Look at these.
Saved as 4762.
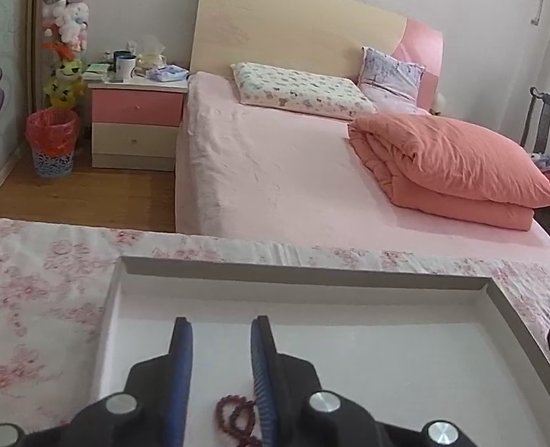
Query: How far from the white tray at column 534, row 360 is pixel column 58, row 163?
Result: about 191.4 cm
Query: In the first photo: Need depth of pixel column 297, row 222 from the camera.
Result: about 100.4 cm
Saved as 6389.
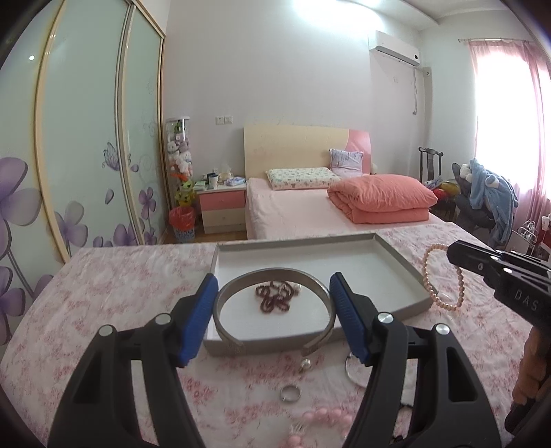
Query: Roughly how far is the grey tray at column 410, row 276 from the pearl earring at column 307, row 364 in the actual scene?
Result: about 24.0 cm
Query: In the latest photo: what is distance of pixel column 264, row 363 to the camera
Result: about 20.5 cm
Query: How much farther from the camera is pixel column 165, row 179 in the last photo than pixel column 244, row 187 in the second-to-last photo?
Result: 97.1 cm
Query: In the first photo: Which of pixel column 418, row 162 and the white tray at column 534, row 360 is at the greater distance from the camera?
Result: pixel column 418, row 162
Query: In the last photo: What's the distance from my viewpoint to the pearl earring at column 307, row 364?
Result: about 19.5 cm
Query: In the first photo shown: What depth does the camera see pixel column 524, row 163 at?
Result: about 122.7 cm
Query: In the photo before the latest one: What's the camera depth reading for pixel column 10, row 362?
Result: about 18.8 cm
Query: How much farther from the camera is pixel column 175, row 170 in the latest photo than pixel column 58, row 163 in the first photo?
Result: 27.3 cm
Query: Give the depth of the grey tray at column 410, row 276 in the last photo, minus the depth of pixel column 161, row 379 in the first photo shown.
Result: 22.5 cm
